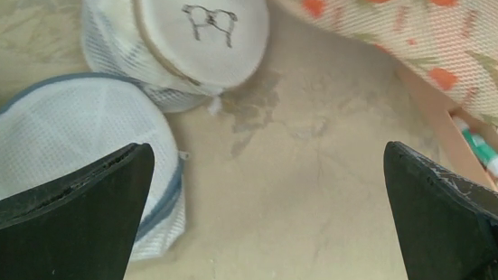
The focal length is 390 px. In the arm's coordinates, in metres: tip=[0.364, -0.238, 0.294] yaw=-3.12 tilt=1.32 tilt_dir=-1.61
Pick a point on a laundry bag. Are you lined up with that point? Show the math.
Laundry bag: at (82, 114)
Going straight down, the gripper lands at: (219, 231)
Offset right in the image ~ -0.137 m
Offset up in the image ~ 0.095 m
Image right, in the arm's axes = (cos(yaw), sin(yaw)) = (cos(-3.12), sin(-3.12)) = (-1.000, -0.022)
Image up, in the arm's axes = (-sin(yaw), cos(yaw)) = (0.022, -1.000)
Move = offset right * image right + offset up * image up = -0.137 * (-1.000, -0.022) + 0.095 * (0.022, -1.000) = (0.139, -0.092) m
Goal = tip + move = (0.364, -0.238) + (0.139, -0.092) = (0.503, -0.330) m
Length of the move = sqrt(0.139**2 + (-0.092)**2) = 0.167 m
Lined up (within 0.02 m)? 0.167 >= 0.02, so no
